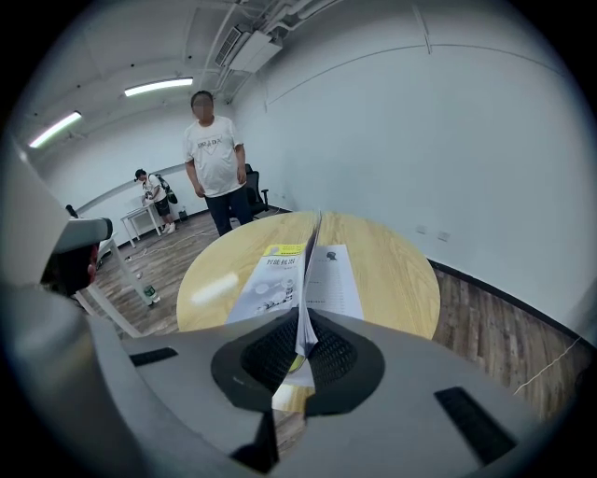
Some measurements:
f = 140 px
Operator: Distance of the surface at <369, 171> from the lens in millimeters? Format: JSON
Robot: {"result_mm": 1328}
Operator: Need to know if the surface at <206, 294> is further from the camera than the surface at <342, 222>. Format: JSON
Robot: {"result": false}
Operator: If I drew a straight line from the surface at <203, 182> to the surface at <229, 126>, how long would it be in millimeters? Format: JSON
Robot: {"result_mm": 567}
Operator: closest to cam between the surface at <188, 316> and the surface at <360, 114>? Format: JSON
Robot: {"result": "surface at <188, 316>"}
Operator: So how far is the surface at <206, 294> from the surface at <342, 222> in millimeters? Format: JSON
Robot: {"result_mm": 435}
